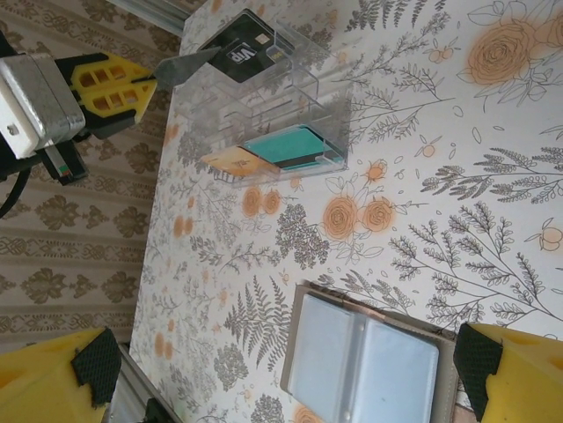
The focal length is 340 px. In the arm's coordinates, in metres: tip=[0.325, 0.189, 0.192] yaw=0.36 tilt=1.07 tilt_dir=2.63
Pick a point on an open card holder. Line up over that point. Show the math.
Open card holder: pixel (361, 361)
Where the gripper would land: (512, 324)
Gap right in the picture ≈ -0.108 m
Gap up in the picture ≈ -0.028 m
Picture right, in the arm's axes = (cos(yaw), sin(yaw)) = (cos(0.36), sin(0.36)) = (0.936, 0.352)
Picture up, in the arm's axes = (-sin(yaw), cos(yaw)) = (-0.352, 0.936)
Move = gap right × picture right + gap up × picture up = -0.108 × (0.936, 0.352) + (-0.028) × (-0.352, 0.936) = (-0.091, -0.064) m
Goal = tip + move = (0.325, 0.189) + (-0.091, -0.064) = (0.234, 0.125) m
Length of the move = √((-0.091)² + (-0.064)²) = 0.111 m
Lined up already (within 0.02 m)? 0.111 ≥ 0.02, so no
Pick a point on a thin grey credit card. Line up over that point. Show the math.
Thin grey credit card: pixel (242, 53)
Where the gripper would land: (512, 324)
Gap right in the picture ≈ -0.141 m
Gap up in the picture ≈ 0.235 m
Picture right, in the arm's axes = (cos(yaw), sin(yaw)) = (cos(0.36), sin(0.36)) = (0.936, 0.352)
Picture up, in the arm's axes = (-sin(yaw), cos(yaw)) = (-0.352, 0.936)
Move = gap right × picture right + gap up × picture up = -0.141 × (0.936, 0.352) + 0.235 × (-0.352, 0.936) = (-0.215, 0.170) m
Goal = tip + move = (0.325, 0.189) + (-0.215, 0.170) = (0.110, 0.359) m
Length of the move = √((-0.215)² + 0.170²) = 0.274 m
Lined up already (within 0.02 m)? 0.274 ≥ 0.02, so no
